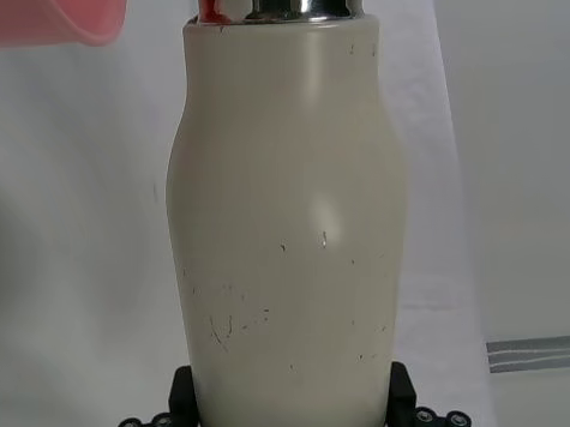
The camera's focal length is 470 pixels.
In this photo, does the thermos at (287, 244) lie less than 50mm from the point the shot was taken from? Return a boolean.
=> false
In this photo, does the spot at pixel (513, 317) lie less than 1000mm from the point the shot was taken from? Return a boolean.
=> true
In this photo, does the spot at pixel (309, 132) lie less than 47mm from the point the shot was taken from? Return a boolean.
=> false
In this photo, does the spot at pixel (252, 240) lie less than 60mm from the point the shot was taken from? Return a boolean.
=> false
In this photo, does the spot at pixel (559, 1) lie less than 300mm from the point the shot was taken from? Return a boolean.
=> false
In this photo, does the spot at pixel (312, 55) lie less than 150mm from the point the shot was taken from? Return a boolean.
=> true
